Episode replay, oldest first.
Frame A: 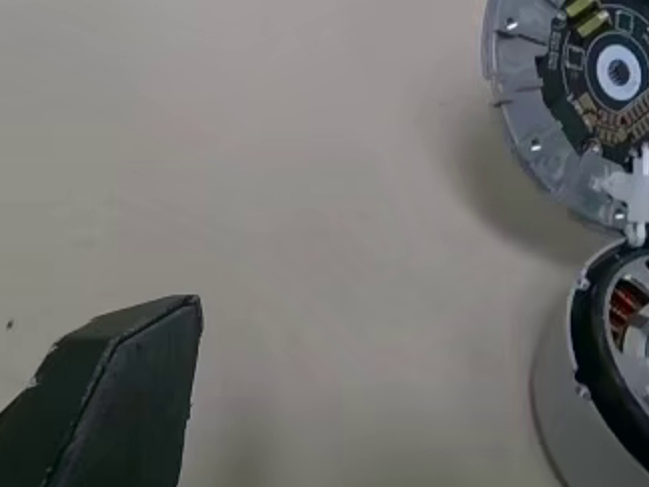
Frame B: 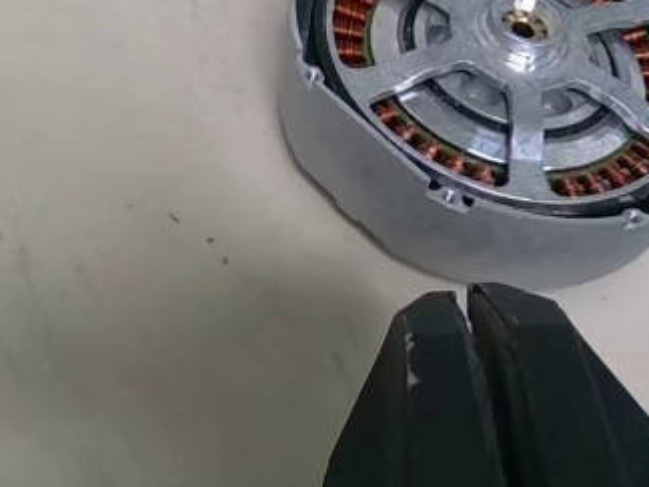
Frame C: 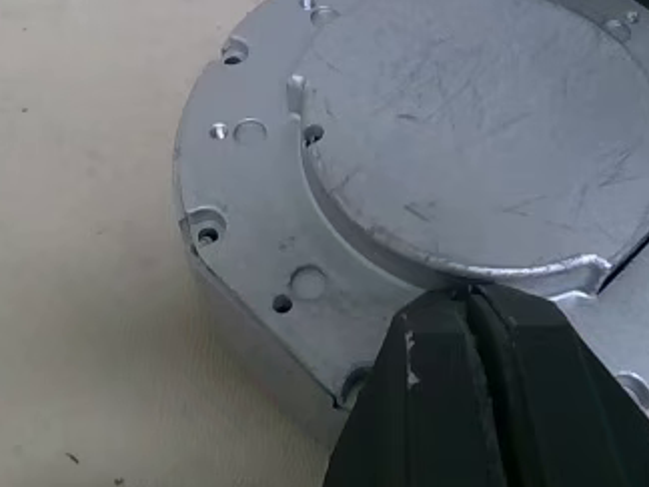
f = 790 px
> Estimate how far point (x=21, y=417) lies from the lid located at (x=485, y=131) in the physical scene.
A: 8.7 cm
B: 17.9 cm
A: 8.7 cm
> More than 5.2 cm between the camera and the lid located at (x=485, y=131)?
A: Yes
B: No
A: Yes
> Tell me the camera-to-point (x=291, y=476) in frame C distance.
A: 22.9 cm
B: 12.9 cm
B: 12.9 cm
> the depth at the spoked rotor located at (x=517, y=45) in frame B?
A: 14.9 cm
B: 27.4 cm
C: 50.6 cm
A: 14.9 cm
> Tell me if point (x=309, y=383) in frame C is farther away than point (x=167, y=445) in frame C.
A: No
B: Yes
A: No
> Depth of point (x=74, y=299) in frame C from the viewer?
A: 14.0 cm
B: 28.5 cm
A: 14.0 cm
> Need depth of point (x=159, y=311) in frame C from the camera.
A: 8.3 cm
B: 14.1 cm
B: 14.1 cm
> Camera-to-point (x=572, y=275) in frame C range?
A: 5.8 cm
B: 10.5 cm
B: 10.5 cm
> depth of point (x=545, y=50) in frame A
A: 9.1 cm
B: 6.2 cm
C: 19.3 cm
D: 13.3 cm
C: 19.3 cm
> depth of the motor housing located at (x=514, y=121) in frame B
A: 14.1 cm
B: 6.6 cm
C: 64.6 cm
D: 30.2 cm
A: 14.1 cm
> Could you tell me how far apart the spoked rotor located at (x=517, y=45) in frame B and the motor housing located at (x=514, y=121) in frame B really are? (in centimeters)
1.8 cm
